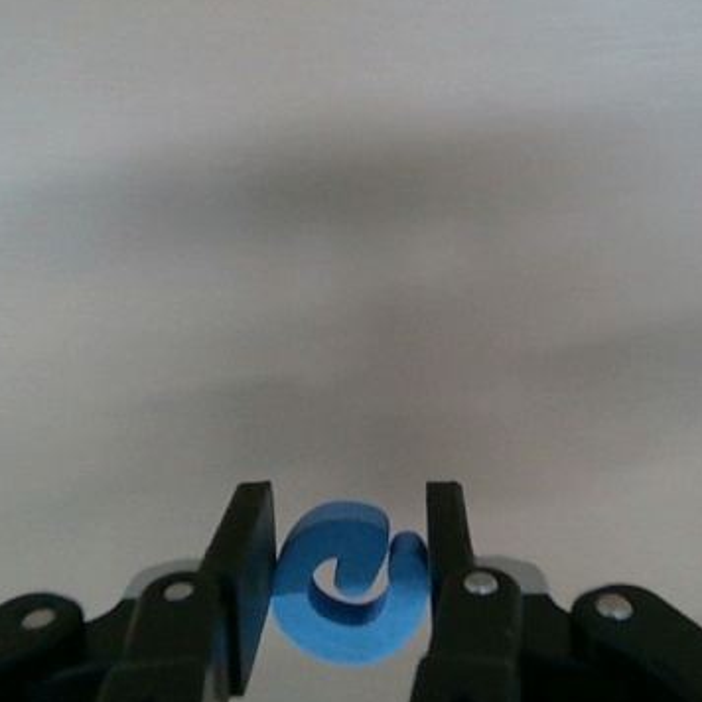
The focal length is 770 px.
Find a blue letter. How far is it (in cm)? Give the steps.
Location: (346, 578)
Edge pixels: (326, 662), (377, 506)
Span in the image = √((377 - 326)² + (662 - 506)²) = 164 px
Real span ≈ 3.1 cm
Distance = focal length · real span / span in the image = 770 · 3.1 / 164 = 14.6 cm
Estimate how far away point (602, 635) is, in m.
0.103
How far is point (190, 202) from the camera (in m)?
0.223
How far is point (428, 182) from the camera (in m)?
0.214
